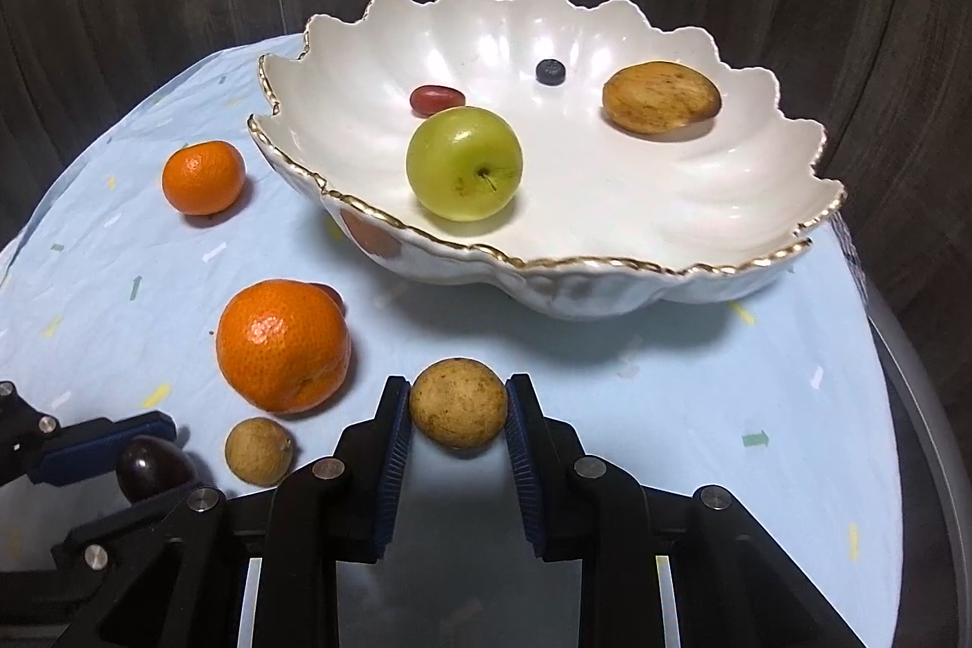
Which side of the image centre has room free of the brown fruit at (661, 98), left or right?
Left.
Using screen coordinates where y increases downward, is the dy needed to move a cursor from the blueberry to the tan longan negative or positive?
Positive.
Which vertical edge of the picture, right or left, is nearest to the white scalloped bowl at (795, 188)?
Right.
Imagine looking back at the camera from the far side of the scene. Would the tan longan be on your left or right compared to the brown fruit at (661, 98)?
Right.
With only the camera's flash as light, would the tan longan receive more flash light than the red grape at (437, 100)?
Yes.
